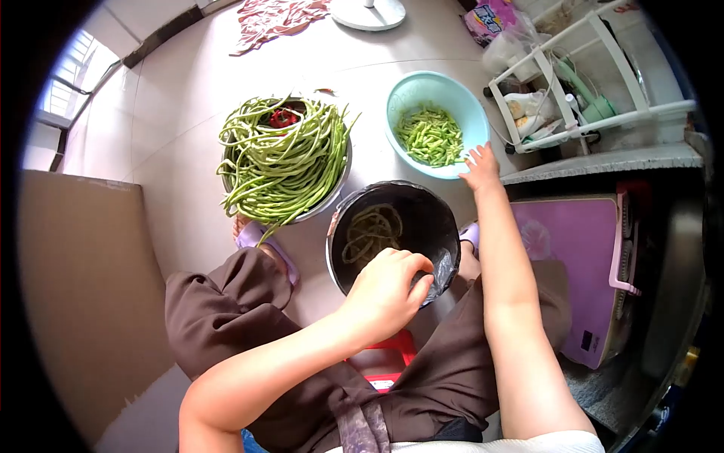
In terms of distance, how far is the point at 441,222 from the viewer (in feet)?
1.546

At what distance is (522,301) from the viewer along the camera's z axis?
0.249 metres

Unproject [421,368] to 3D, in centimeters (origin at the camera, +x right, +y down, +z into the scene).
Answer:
(11.4, 29.1, 43.3)

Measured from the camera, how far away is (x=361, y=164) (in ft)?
2.246

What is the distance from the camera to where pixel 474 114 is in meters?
0.622

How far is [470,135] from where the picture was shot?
0.668m

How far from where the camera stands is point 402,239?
25.72 inches

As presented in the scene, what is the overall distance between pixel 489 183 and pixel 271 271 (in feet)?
1.481

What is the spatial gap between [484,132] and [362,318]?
0.695m

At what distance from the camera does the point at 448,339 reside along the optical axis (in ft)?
1.424

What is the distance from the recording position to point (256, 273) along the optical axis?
0.382 meters

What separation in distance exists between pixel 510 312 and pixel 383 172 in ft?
1.851

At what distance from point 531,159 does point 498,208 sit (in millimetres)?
804

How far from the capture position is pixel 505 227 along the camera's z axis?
32.0 cm

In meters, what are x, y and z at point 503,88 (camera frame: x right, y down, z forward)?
(0.509, -0.546, 0.635)

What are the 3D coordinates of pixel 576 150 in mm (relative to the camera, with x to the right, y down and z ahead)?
(828, -331, 596)

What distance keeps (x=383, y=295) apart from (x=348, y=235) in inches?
16.84
